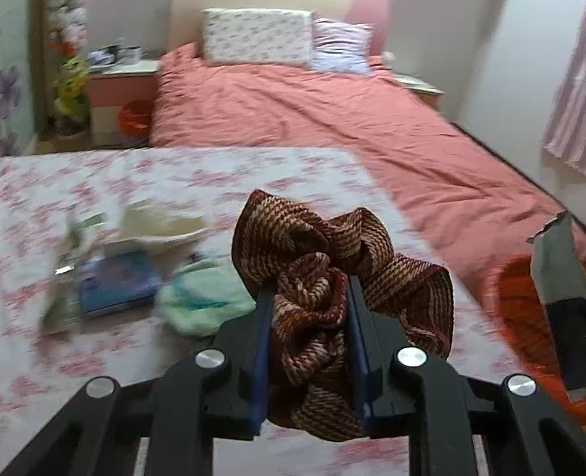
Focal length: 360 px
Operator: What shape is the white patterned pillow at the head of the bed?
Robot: Roughly rectangular
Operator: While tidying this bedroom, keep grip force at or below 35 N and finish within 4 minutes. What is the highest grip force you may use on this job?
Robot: 35 N
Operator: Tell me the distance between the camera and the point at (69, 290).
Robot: 26.6 cm
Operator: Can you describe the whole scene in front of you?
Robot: I'm in a bedroom, looking across a white surface covered in a purple floral print, with a bed with a coral-pink cover and patterned pillows behind it. My gripper is holding a dark brown-red piece of bunched fabric. A few small items, including a dark blue one and some crumpled pale ones, lie on the floral surface to the left.
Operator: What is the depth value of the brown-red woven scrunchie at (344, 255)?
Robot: 12.3 cm
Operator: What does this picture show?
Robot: It shows a black gripper holding a bunched dark brown-red fabric item above a floral-covered surface with small items on it, in a bedroom.
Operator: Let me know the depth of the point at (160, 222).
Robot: 32.4 cm
